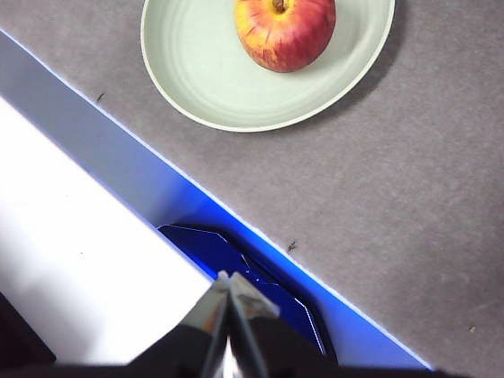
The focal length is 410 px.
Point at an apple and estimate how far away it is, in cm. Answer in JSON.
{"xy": [286, 27], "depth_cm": 27.0}
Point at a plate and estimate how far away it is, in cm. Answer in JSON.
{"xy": [206, 66], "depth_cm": 35.3}
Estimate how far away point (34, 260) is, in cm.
36.4
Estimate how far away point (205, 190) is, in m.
0.335
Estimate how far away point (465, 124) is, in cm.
29.1
